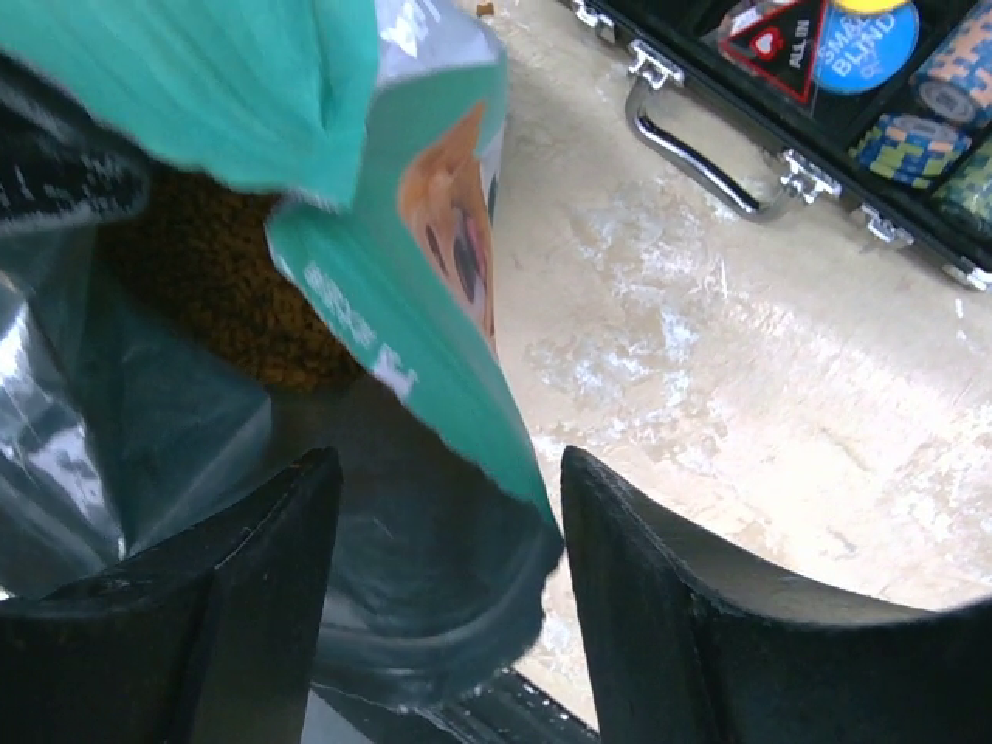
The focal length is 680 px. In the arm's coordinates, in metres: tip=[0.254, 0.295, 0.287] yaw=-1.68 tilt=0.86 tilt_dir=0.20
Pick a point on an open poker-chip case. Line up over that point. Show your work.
Open poker-chip case: pixel (975, 140)
Going straight down, the gripper lands at: (596, 421)
Offset right in the picture ≈ 0.180 m
Offset up in the picture ≈ 0.139 m
Picture right, in the arm's axes = (cos(yaw), sin(yaw)) = (cos(-1.68), sin(-1.68)) = (-0.109, -0.994)
Picture up, in the arm's axes = (-sin(yaw), cos(yaw)) = (0.994, -0.109)
Move = offset right × picture right + offset up × picture up = 0.180 × (-0.109, -0.994) + 0.139 × (0.994, -0.109) = (0.119, -0.194) m
New position = tip + move = (0.254, 0.295) + (0.119, -0.194) = (0.373, 0.101) m
Length of the move = √(0.119² + (-0.194)²) = 0.228 m
Lined up already (within 0.02 m)? 0.228 ≥ 0.02, so no
